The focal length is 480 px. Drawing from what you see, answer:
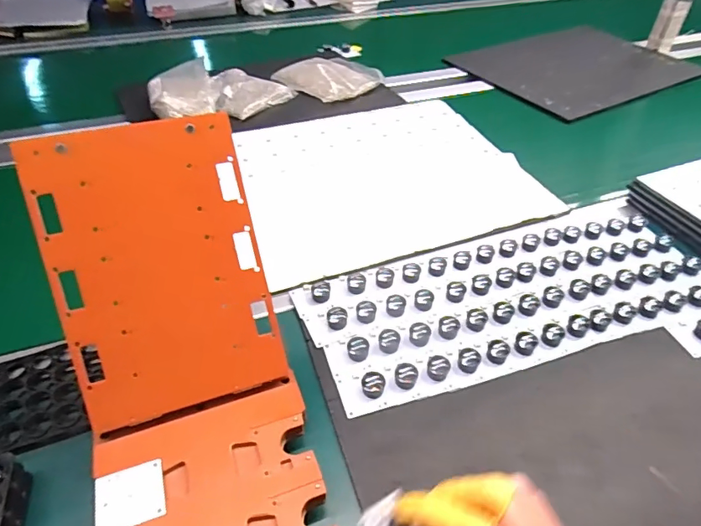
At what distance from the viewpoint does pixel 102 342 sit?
0.378m

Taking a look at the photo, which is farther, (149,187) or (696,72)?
(696,72)

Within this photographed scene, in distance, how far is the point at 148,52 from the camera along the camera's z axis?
4.088 ft

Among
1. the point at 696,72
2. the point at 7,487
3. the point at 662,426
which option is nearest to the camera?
the point at 7,487

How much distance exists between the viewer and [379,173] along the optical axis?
748mm

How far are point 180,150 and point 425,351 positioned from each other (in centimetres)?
30.0

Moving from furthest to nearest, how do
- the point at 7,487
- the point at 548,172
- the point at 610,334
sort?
the point at 548,172 > the point at 610,334 > the point at 7,487

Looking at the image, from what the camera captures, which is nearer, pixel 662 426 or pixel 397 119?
pixel 662 426

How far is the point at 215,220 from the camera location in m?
0.405

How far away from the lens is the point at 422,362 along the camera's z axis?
48.4cm

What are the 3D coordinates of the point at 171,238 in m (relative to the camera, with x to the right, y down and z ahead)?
(-0.148, -0.020, 0.396)

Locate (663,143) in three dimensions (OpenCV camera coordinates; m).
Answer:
(0.870, -0.332, 1.336)

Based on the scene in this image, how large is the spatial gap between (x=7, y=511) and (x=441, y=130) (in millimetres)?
746

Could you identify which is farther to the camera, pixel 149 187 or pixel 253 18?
pixel 253 18

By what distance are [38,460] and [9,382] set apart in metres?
0.087

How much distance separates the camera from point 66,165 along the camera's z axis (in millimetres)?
368

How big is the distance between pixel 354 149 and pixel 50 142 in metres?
0.492

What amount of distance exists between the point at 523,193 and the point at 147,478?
1.948ft

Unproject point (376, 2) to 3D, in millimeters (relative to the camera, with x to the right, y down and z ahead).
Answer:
(76, -745, 1376)

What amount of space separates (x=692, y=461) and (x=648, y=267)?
0.235 metres

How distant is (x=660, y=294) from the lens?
555mm

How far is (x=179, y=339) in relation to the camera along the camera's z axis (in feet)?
1.310

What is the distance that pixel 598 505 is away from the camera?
1.295ft
